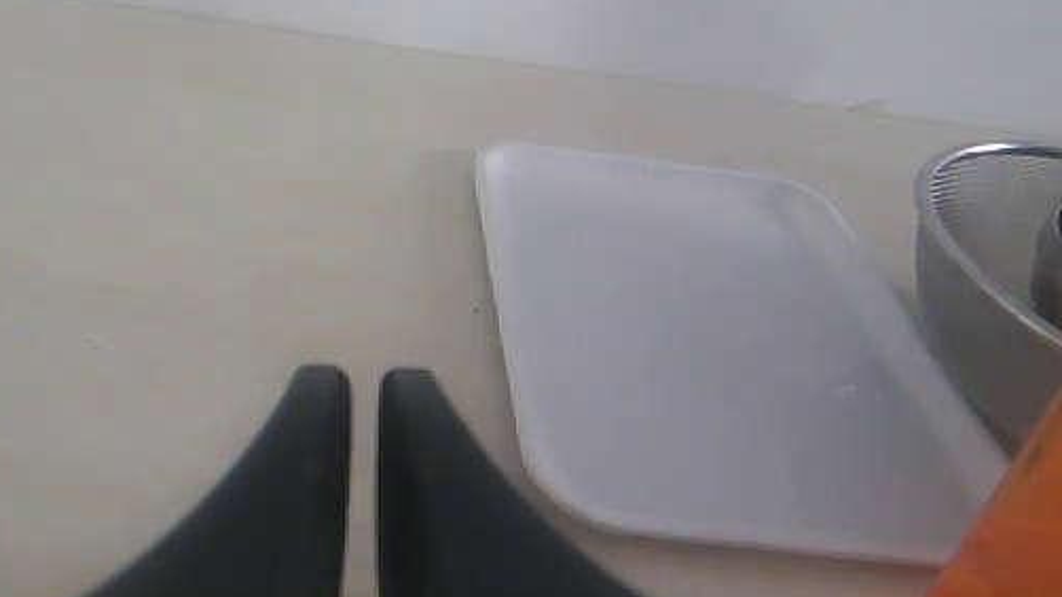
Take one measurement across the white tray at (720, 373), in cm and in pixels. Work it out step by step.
True size ≈ 19.2 cm
Edge pixels: (499, 330), (947, 382)
Apparent size = √((947 − 499)² + (382 − 330)²) = 451 px
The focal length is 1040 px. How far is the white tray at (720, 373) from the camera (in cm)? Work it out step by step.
Distance = focal length × true size / apparent size = 1040 × 19.2 / 451 = 44.3 cm
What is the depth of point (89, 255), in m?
0.44
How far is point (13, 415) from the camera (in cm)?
35.7
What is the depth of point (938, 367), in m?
0.45
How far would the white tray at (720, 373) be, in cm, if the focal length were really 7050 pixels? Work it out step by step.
Distance = focal length × true size / apparent size = 7050 × 19.2 / 451 = 300.1 cm
